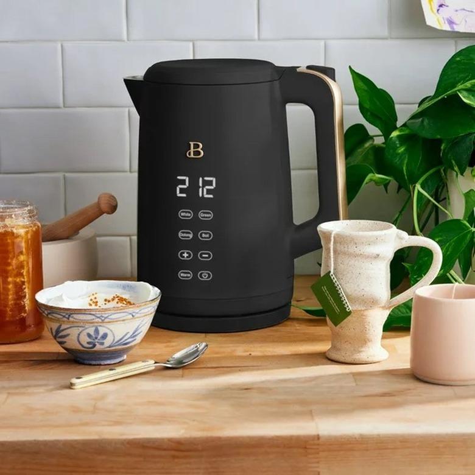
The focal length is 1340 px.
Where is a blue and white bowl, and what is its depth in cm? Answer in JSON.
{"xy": [96, 321], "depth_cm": 113.0}
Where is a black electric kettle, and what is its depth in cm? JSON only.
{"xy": [228, 187], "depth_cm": 123.7}
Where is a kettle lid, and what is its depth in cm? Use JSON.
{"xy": [213, 71], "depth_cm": 122.9}
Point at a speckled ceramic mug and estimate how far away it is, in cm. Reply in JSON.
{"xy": [366, 282], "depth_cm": 115.1}
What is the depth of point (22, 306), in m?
1.227
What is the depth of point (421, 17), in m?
1.471
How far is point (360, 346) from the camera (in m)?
1.169
